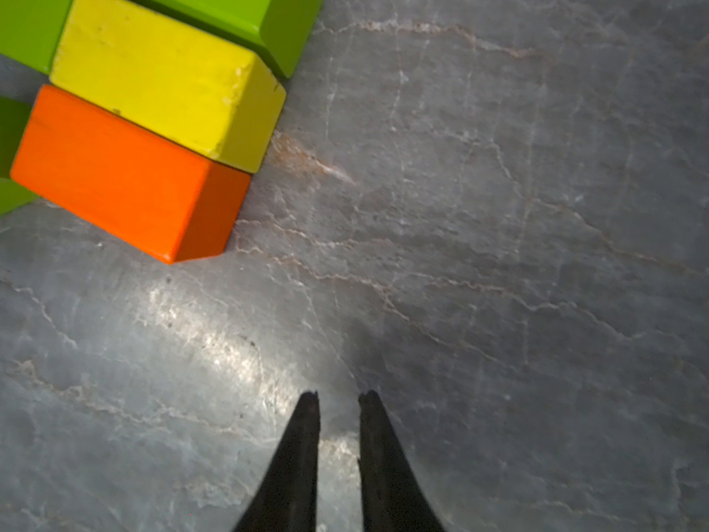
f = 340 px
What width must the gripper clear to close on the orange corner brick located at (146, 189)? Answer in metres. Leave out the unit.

0.029

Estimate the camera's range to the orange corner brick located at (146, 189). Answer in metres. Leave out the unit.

0.095

